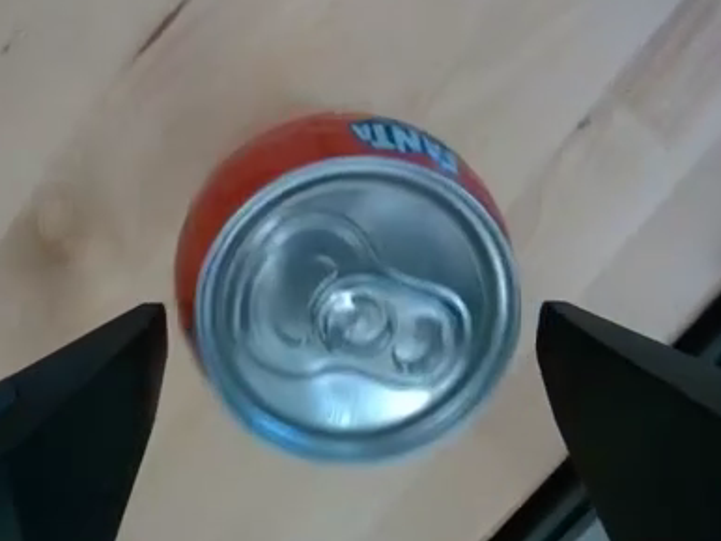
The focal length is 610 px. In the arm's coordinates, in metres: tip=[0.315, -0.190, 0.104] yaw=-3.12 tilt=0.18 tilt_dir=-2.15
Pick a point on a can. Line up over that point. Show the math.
Can: at (346, 280)
Going straight down, the gripper lands at: (336, 315)
Error right in the picture ≈ 0.002 m
Error up in the picture ≈ 0.007 m
Picture right, in the arm's axes = (cos(yaw), sin(yaw)) = (cos(-3.12), sin(-3.12)) = (-1.000, -0.022)
Picture up, in the arm's axes = (-sin(yaw), cos(yaw)) = (0.022, -1.000)
Move = error right × picture right + error up × picture up = 0.002 × (-1.000, -0.022) + 0.007 × (0.022, -1.000) = (-0.002, -0.007) m
Goal = tip + move = (0.315, -0.190) + (-0.002, -0.007) = (0.313, -0.197) m
Length of the move = √((-0.002)² + (-0.007)²) = 0.007 m
Already lined up (within 0.02 m)? 0.007 < 0.02, so yes
